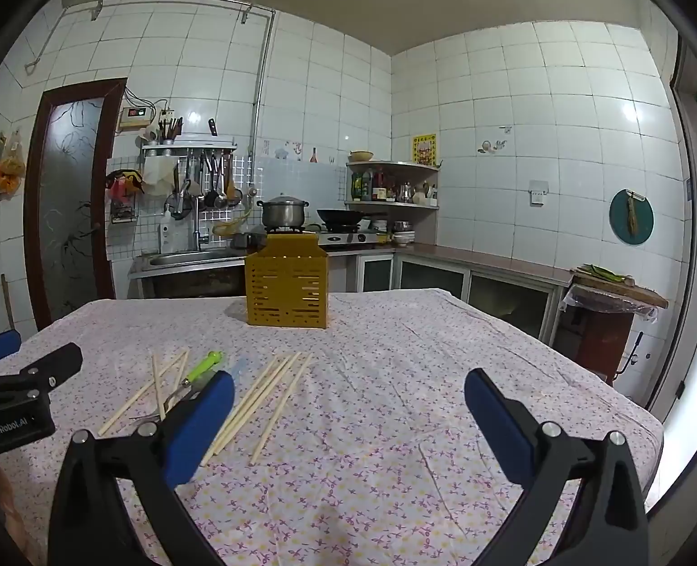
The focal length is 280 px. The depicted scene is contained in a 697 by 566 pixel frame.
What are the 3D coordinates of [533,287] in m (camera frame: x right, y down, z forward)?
(0.898, 0.018, 1.133)

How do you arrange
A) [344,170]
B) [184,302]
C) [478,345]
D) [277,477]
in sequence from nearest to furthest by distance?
[277,477]
[478,345]
[184,302]
[344,170]

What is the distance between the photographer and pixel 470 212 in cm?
192.5

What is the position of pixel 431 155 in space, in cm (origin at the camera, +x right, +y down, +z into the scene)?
(69.8, -108.3, 210.1)

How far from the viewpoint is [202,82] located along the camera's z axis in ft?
4.076

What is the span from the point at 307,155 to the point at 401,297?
1.594 m

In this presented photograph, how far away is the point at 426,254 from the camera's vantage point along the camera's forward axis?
64.65 inches

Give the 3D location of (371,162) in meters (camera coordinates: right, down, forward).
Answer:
(0.181, -0.937, 2.020)

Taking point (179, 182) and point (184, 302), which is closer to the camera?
point (184, 302)

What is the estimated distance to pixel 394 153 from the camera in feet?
7.848

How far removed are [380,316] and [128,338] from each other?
1.653 feet

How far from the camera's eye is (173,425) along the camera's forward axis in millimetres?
63

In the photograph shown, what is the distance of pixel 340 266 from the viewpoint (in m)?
1.623

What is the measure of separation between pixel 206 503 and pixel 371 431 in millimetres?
171

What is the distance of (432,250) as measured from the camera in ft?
6.104

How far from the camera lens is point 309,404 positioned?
0.946ft

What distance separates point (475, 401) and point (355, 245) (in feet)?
5.269

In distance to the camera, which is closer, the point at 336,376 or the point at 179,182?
the point at 336,376

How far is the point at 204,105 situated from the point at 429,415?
1.916 meters

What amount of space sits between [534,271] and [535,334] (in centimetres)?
33.2

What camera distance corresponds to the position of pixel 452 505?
15.1 centimetres

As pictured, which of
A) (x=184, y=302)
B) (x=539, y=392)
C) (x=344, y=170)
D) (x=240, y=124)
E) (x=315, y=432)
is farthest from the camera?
(x=344, y=170)

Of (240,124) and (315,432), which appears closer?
(315,432)
